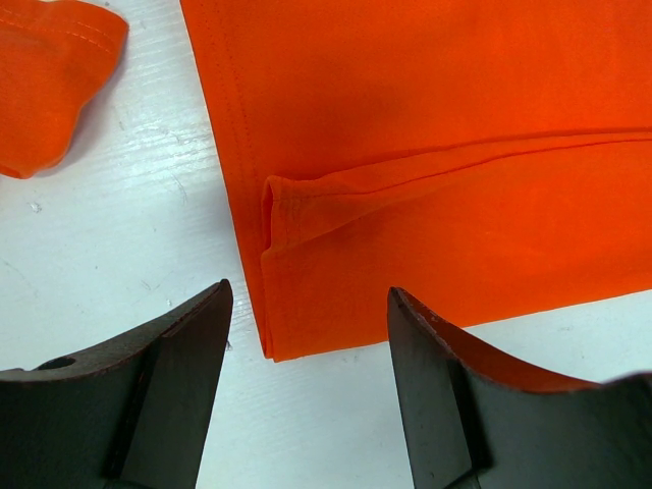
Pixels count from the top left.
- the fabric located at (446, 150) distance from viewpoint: 221 mm.
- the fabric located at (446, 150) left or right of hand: Right.
